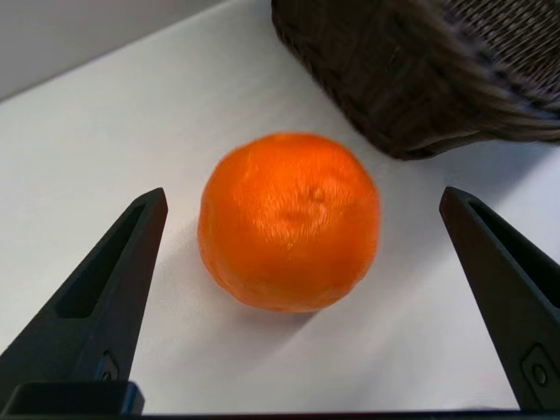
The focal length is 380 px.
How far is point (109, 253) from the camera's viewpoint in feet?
0.305

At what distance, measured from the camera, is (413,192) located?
226 millimetres

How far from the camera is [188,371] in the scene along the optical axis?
0.169 meters

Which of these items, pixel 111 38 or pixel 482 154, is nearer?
pixel 111 38

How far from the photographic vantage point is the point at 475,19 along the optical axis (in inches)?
10.82

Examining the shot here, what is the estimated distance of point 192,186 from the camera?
0.665ft

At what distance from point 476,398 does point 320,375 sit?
0.082 m

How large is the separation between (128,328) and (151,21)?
20.5cm

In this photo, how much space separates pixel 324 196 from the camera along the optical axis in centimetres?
13.3

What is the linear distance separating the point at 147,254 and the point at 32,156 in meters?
0.133

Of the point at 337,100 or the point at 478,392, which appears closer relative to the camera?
the point at 478,392

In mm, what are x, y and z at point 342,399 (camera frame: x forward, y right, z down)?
(177, 30, 90)

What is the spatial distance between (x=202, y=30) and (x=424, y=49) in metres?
0.161

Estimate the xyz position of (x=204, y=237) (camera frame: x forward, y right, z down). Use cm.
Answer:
(14.8, -3.0, 1.1)

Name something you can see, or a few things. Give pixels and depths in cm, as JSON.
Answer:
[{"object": "basket", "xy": [461, 63], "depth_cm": 12.5}]

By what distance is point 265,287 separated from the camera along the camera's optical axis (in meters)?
0.136

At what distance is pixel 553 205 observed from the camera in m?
0.242

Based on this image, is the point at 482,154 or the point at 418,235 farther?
the point at 482,154
